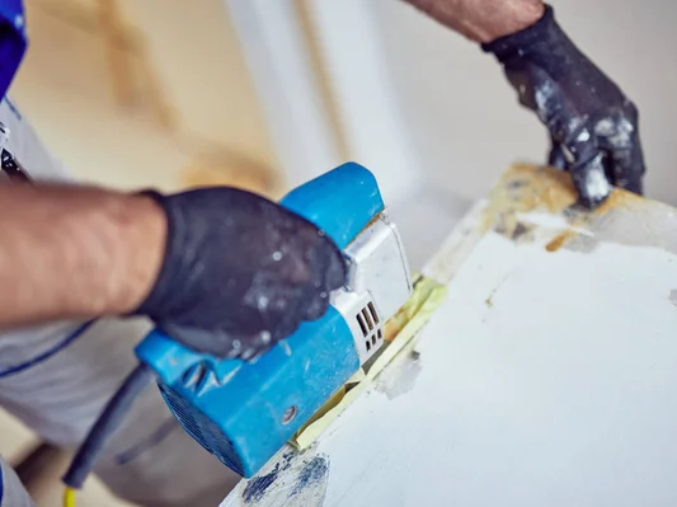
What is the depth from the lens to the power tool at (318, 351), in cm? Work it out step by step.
Opposite edges: (384, 205), (175, 417)
True span across the view: about 28.9 cm
Span in the image = sqrt((384 - 175)^2 + (417 - 205)^2) = 298 px
Focal length: about 720 px
Depth = focal length * true span / span in the image = 720 * 28.9 / 298 = 69.8 cm
